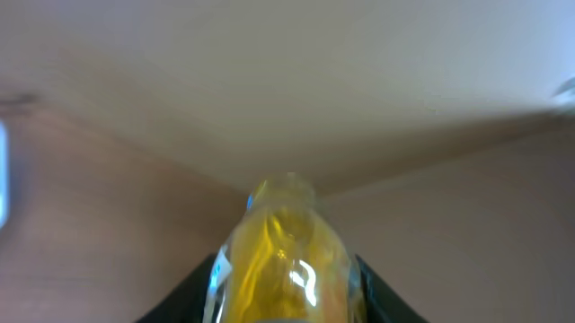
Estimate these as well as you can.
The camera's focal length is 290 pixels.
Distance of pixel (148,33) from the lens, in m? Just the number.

0.330

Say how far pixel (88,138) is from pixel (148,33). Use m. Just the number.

0.217

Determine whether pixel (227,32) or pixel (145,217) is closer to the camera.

pixel (227,32)

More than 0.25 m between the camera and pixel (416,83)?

yes

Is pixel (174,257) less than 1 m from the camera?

yes

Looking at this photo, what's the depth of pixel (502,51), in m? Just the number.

0.417

